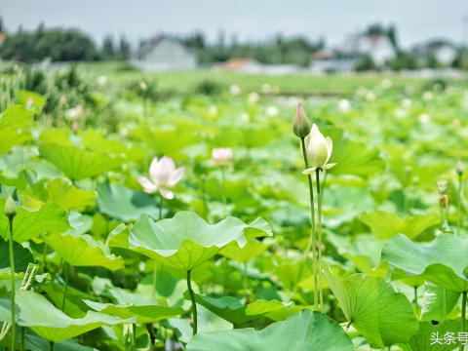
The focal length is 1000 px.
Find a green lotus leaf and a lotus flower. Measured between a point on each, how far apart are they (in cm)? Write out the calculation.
Green lotus leaf: pixel (185, 237), depth ~ 244.1 cm
Lotus flower: pixel (318, 151), depth ~ 240.8 cm
Difference in the image plane ~ 38.5 cm
Depth difference = 244.1 - 240.8 = 3.3 cm
Distance = sqrt(difference in the image plane**2 + depth difference**2) = sqrt(38.5**2 + 3.3**2) = 38.6 cm
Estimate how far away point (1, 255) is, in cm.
243.5
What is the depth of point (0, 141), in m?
2.510
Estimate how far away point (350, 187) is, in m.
2.875
